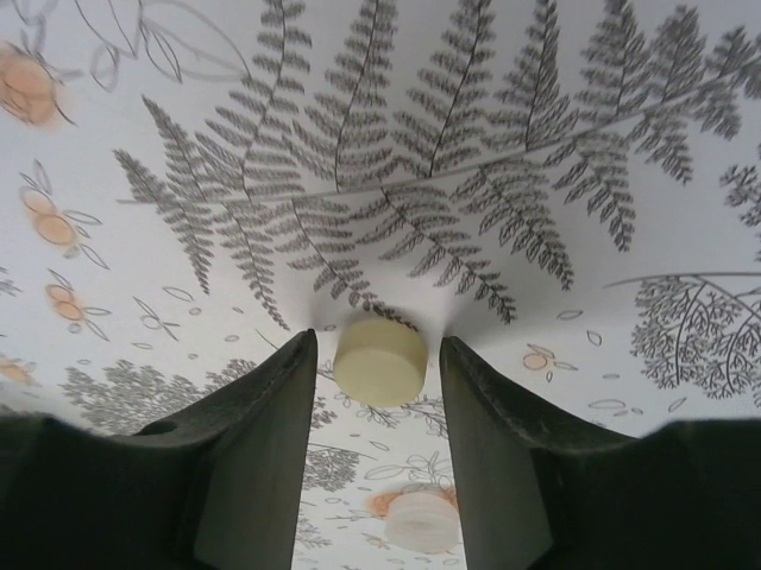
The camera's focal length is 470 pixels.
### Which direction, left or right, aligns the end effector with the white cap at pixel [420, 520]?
right

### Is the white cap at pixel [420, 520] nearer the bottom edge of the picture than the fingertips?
yes

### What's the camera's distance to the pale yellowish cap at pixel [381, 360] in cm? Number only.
14.0

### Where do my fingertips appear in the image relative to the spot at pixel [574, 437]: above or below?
above

